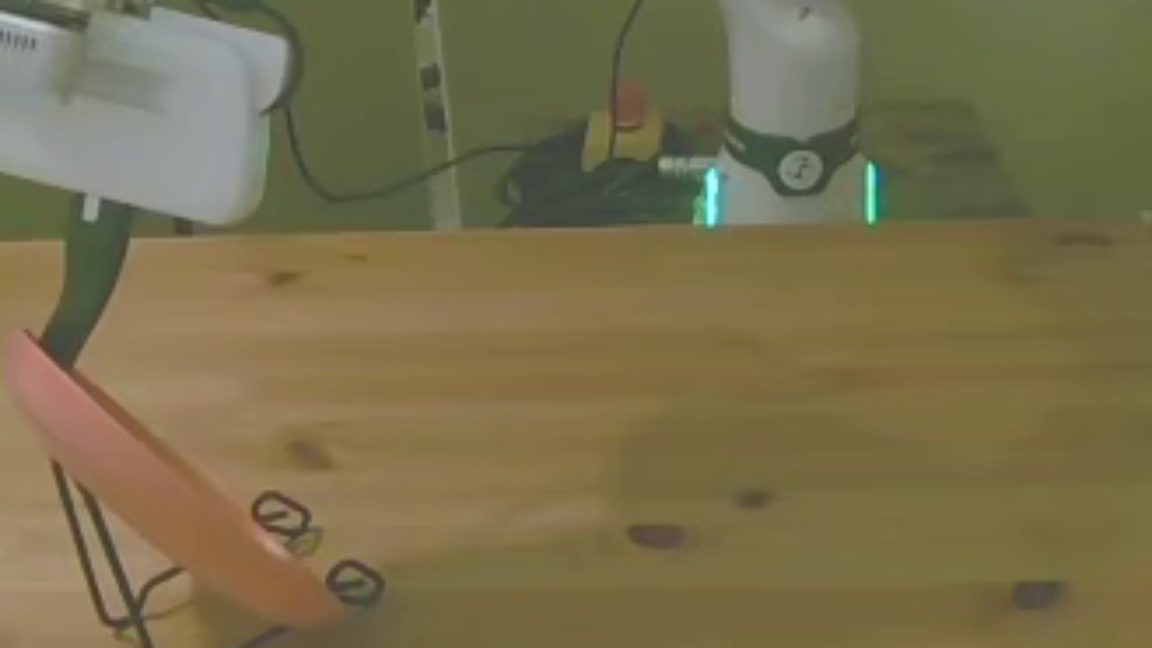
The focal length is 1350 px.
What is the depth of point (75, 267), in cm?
55.9
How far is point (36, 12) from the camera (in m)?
0.522
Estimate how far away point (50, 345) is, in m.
0.565
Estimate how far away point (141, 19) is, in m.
0.533
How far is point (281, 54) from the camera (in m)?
0.548
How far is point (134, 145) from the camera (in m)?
0.542
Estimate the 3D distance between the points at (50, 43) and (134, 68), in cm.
3.5
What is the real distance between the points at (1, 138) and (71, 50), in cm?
4.6
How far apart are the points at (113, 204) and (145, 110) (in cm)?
4.3
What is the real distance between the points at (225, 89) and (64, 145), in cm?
7.0
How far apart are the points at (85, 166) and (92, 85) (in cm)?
3.2
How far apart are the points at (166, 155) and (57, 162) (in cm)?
4.5
